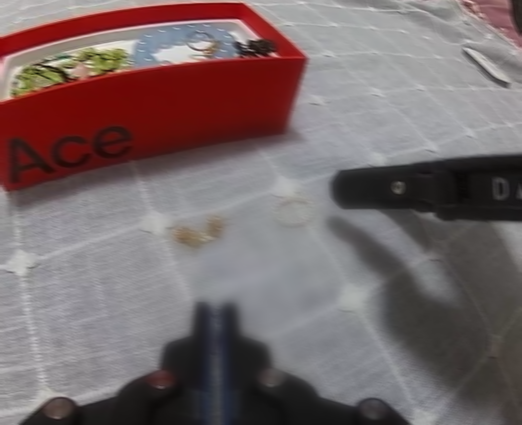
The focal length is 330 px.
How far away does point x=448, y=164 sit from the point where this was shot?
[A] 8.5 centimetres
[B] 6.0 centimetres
A
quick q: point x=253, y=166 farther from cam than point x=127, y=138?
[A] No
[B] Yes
B
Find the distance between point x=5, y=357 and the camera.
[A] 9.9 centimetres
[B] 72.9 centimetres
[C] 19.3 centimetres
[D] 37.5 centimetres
A
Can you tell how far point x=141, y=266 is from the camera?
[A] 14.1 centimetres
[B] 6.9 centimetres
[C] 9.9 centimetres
A
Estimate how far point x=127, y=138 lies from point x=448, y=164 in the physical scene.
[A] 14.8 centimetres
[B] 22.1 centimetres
A
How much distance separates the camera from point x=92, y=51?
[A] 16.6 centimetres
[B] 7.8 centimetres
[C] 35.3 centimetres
A
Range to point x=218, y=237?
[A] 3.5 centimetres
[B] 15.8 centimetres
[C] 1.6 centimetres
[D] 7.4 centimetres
B
